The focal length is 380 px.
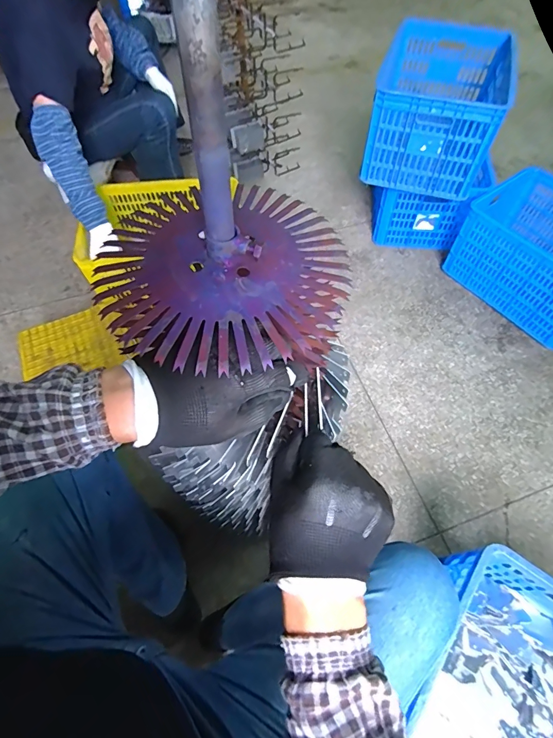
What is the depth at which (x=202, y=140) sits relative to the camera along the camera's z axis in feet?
0.845

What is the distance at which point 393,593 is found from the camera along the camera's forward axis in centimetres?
47.9

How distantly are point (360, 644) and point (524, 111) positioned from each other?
193.6 centimetres

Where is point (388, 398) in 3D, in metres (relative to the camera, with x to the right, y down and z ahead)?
(0.317, 0.084, 1.071)

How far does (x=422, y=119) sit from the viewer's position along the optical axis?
0.900m

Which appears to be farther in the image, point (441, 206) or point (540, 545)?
point (441, 206)

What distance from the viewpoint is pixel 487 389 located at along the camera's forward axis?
1056 mm

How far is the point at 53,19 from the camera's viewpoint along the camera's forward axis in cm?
86.7

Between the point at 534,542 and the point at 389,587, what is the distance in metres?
0.599

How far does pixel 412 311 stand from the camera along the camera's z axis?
3.909 feet

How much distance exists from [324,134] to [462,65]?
52.3cm

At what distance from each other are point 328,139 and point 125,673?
1.641 meters

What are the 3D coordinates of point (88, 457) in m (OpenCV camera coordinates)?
(-0.151, 0.071, 0.304)

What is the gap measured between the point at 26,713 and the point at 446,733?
68.5 centimetres

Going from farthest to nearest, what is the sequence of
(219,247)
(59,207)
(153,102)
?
(59,207)
(153,102)
(219,247)

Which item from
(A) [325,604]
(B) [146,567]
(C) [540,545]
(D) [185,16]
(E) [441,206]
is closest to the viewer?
(D) [185,16]

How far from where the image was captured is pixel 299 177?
1364 mm

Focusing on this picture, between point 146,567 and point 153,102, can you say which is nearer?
point 146,567

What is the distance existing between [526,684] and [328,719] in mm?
647

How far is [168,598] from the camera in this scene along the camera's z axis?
70.4 cm

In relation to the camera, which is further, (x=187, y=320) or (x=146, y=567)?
(x=146, y=567)

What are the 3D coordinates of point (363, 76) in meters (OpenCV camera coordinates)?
(0.364, -1.227, 1.588)

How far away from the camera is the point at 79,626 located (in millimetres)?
504
